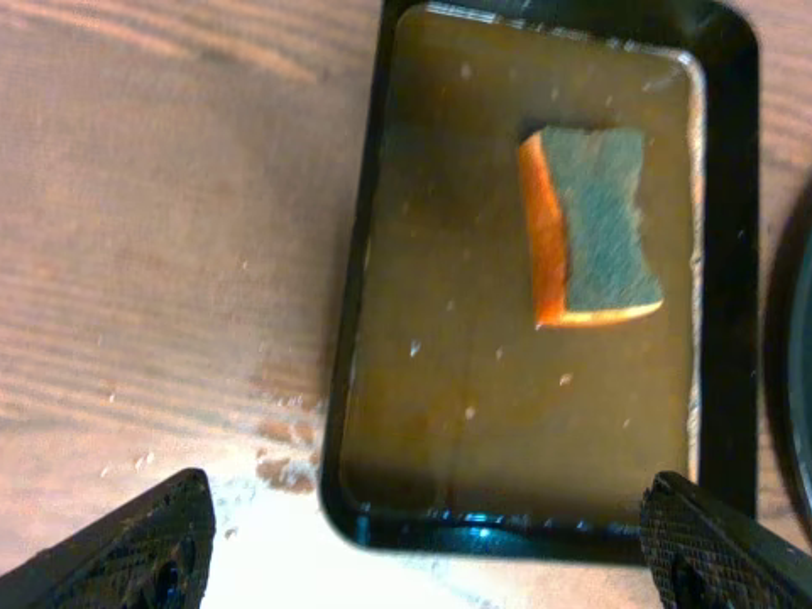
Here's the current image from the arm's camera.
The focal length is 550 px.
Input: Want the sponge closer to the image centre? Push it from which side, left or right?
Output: right
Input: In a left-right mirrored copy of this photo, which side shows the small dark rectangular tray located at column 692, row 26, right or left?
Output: left
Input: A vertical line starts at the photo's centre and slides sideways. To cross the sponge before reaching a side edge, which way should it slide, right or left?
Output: right
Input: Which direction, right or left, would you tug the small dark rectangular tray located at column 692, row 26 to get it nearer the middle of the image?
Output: left
